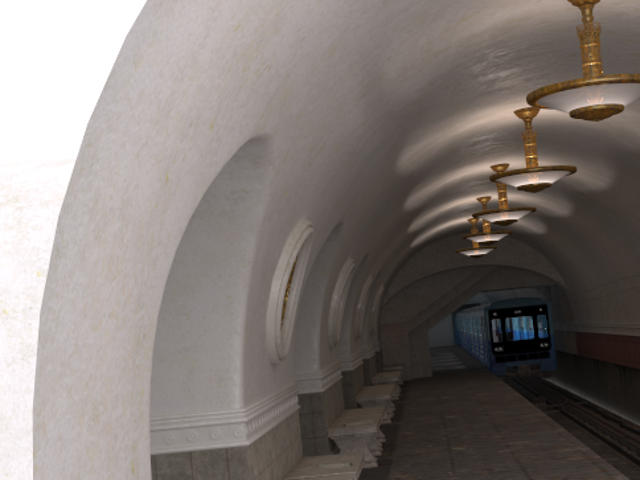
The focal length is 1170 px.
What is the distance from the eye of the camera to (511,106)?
1307cm

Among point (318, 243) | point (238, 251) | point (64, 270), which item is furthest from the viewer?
point (318, 243)

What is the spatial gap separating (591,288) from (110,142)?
25.0 metres

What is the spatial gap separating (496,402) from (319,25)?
666 inches

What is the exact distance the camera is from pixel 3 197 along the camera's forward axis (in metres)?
6.14

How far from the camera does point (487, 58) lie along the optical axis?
10177 mm

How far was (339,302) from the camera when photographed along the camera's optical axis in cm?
1525

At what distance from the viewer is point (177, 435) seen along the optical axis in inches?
321

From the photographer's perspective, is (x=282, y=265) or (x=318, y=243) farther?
(x=318, y=243)

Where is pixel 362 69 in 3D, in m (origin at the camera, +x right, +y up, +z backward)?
(0.29, 1.13, -7.87)

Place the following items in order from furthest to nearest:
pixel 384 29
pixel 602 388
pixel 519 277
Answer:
pixel 519 277, pixel 602 388, pixel 384 29

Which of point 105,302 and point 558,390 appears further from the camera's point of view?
point 558,390

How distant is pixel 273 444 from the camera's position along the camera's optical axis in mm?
9397

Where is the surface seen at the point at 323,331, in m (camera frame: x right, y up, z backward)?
(0.04, -1.13, -14.56)

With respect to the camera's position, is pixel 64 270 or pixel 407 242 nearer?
pixel 64 270

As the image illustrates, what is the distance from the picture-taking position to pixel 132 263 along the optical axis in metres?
4.90

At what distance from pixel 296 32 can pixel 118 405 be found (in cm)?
211

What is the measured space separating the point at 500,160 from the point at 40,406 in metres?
14.4

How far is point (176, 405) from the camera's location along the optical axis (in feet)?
26.8

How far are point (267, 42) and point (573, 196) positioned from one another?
51.8 ft

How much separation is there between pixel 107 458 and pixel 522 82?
8.02m

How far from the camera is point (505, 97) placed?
12.4 metres

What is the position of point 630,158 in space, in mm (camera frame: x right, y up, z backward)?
(4121, 1096, -15413)
